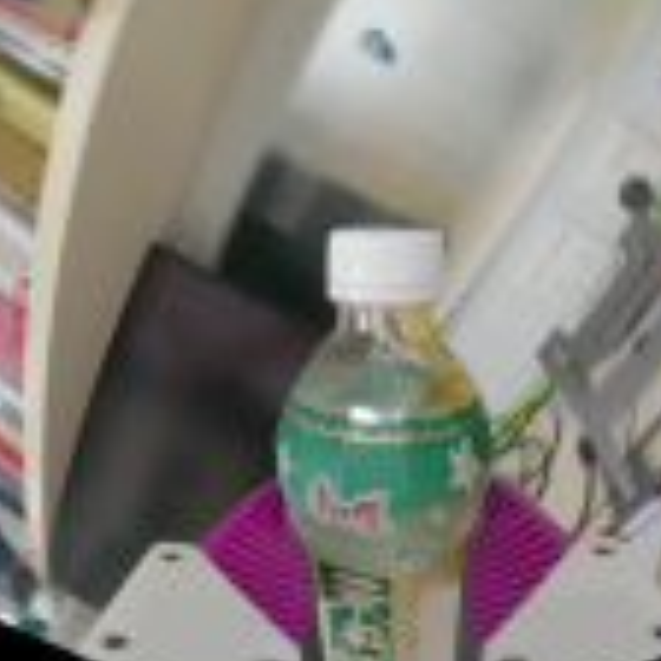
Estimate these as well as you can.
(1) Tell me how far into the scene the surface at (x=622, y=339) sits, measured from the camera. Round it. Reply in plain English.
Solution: Along the camera's viewing axis, the surface at (x=622, y=339) is 42 centimeters out.
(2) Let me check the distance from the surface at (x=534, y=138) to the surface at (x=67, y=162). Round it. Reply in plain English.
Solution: A string stretched from the surface at (x=534, y=138) to the surface at (x=67, y=162) would measure 42 centimeters.
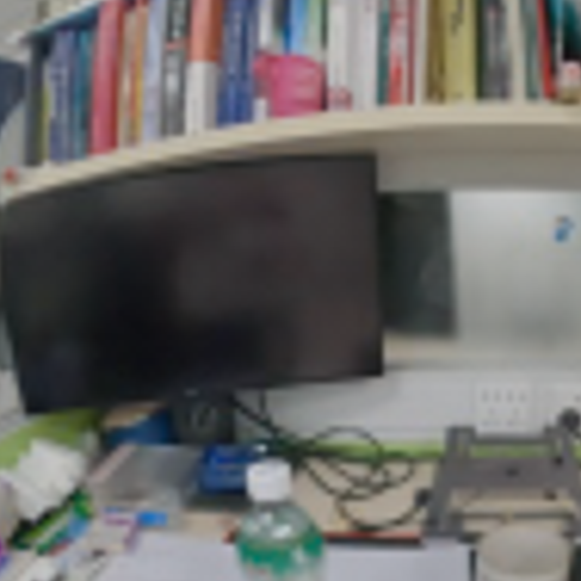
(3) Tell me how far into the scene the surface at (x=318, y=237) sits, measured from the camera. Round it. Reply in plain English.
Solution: Along the camera's viewing axis, the surface at (x=318, y=237) is 73 centimeters out.
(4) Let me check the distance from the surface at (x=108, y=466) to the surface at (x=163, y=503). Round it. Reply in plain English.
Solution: A string stretched from the surface at (x=108, y=466) to the surface at (x=163, y=503) would measure 13 centimeters.
